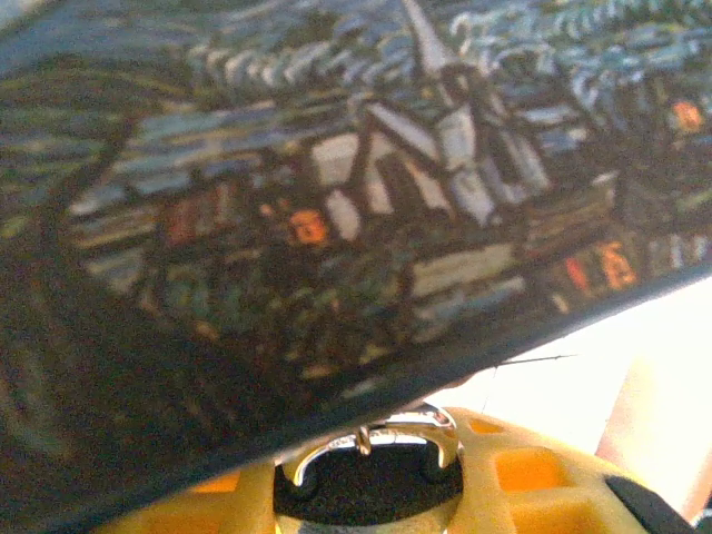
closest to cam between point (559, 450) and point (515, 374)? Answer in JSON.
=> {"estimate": "point (559, 450)"}
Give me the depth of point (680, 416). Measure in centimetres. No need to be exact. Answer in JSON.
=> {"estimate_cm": 54}
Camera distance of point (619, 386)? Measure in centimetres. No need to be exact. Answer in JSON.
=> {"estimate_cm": 56}
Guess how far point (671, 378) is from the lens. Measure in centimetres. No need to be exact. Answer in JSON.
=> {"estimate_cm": 55}
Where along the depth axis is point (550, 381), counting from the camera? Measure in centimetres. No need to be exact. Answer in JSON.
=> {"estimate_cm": 43}
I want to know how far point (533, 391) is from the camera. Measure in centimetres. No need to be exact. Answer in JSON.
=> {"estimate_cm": 42}
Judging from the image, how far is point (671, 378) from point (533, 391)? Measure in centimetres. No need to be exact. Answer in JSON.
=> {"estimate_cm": 27}
